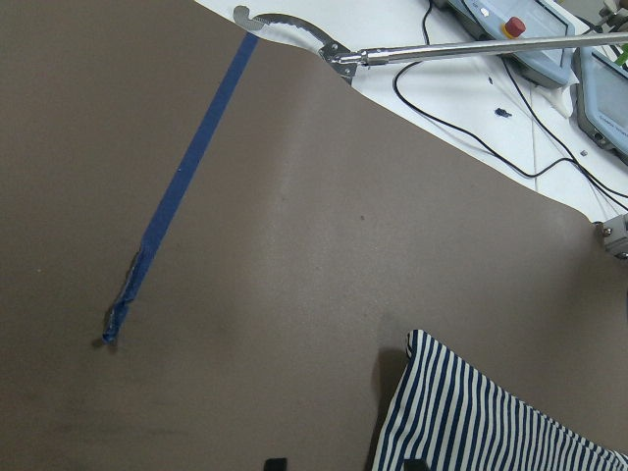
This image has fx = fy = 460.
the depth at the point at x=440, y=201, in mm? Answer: 364 mm.
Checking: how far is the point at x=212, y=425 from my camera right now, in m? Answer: 0.225 m.
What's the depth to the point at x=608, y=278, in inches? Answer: 16.4 in.
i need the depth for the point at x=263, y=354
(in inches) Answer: 9.9 in.
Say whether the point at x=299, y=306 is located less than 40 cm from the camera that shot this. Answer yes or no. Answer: Yes.
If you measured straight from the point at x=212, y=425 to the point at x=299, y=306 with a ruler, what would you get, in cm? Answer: 8.2 cm.
